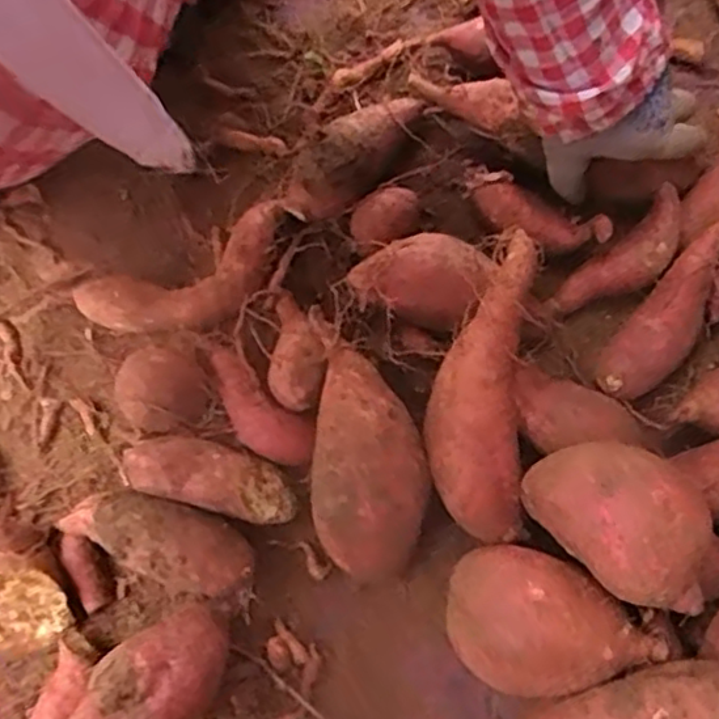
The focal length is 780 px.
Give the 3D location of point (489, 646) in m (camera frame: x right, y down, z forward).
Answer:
(0.079, 0.174, 0.457)

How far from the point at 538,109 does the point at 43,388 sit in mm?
391

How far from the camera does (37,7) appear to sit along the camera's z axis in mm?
221

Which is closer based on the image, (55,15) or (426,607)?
(55,15)

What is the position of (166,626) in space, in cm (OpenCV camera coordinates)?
(-11.8, 17.1, 51.4)

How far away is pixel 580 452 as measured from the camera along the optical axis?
462 mm

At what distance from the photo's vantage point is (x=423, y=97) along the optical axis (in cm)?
58.7

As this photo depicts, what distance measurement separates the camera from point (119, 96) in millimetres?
254

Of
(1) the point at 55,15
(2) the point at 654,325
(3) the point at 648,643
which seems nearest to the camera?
(1) the point at 55,15

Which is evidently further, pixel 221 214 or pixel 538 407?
pixel 221 214

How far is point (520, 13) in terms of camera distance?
408 mm

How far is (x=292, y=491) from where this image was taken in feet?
1.805

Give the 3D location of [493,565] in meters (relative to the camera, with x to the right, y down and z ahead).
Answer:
(0.084, 0.128, 0.472)

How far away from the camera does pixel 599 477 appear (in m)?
0.443

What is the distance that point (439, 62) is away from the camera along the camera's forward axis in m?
0.597

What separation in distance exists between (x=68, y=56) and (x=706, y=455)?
433 mm

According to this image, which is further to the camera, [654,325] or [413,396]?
[413,396]

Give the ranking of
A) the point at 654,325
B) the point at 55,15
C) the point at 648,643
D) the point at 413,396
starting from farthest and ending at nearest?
1. the point at 413,396
2. the point at 654,325
3. the point at 648,643
4. the point at 55,15

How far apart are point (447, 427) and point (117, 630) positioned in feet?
0.887

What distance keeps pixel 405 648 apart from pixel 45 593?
238mm

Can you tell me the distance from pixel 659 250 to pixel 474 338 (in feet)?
0.496

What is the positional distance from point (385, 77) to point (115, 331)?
0.896ft

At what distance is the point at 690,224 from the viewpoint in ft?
1.754
